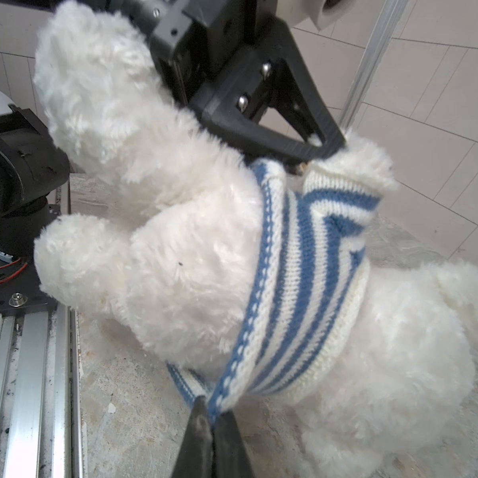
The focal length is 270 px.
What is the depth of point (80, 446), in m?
0.212
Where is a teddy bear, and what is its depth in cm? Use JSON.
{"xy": [226, 263], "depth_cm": 8.8}
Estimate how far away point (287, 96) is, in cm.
15.9
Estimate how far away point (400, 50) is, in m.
0.639
